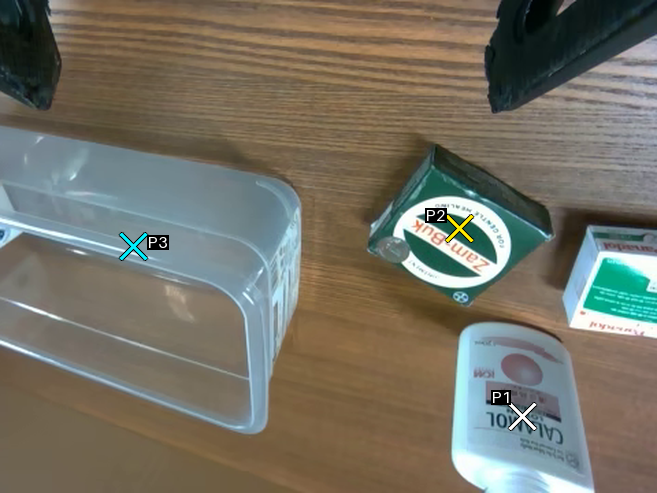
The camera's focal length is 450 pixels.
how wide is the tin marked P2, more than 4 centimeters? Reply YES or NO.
YES.
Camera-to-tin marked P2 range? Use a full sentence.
The scene depth at the tin marked P2 is 22 centimeters.
